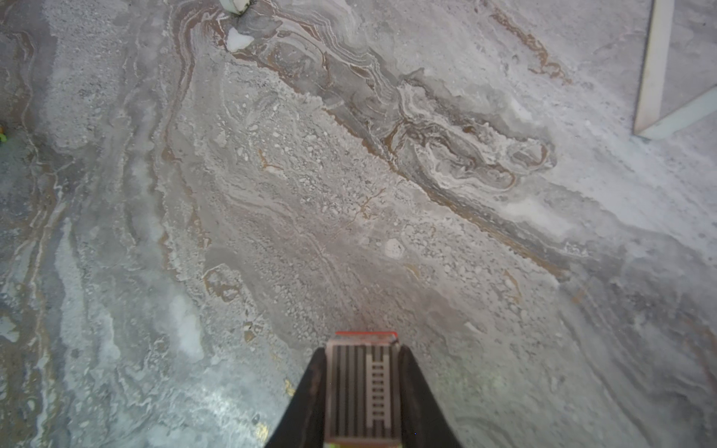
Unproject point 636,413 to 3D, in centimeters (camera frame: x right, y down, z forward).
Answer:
(12.7, 8.3, 11.4)

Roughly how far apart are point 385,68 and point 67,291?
0.736ft

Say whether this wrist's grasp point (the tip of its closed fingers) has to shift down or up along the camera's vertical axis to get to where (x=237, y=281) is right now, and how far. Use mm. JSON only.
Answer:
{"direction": "up", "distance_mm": 20}

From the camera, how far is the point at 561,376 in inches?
4.69

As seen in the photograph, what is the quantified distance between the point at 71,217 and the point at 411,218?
201 millimetres

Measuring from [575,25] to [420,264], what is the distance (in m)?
0.195

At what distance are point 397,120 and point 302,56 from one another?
8.1 cm

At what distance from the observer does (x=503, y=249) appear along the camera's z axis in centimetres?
13.6

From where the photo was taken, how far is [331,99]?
0.165 metres

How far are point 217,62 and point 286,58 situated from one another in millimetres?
49

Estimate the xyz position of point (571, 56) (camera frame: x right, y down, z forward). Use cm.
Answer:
(14.3, -10.3, 16.9)

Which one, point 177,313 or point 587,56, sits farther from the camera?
point 587,56

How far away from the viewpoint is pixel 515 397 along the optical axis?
11.8 centimetres

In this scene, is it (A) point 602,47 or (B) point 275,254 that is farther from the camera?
(A) point 602,47

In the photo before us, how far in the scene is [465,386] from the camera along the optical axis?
119 mm

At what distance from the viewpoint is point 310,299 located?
0.434 ft

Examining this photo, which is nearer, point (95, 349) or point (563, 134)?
point (95, 349)

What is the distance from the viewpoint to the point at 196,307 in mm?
133

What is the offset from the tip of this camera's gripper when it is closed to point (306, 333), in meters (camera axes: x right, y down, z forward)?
(-0.027, 0.003, 0.033)

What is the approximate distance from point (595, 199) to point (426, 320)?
0.116 metres

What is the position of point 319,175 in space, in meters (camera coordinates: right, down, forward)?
(-0.024, -0.025, 0.151)

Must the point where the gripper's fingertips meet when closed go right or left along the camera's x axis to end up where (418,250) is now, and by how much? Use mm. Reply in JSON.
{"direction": "right", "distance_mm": 32}

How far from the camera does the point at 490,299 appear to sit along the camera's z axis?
12.9 cm

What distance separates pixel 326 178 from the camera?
151 millimetres

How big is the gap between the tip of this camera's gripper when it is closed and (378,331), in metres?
0.034
